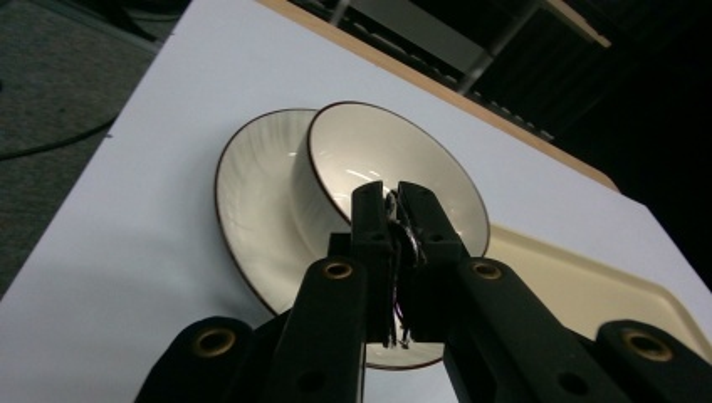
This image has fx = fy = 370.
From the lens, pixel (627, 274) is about 41.6 cm away.
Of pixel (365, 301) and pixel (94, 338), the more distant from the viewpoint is pixel (94, 338).
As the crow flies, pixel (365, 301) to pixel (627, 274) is 47.4 cm.
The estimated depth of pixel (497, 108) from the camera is 256.5 cm.
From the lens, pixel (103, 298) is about 15.1 cm away.
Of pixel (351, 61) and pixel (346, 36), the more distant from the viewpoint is pixel (346, 36).
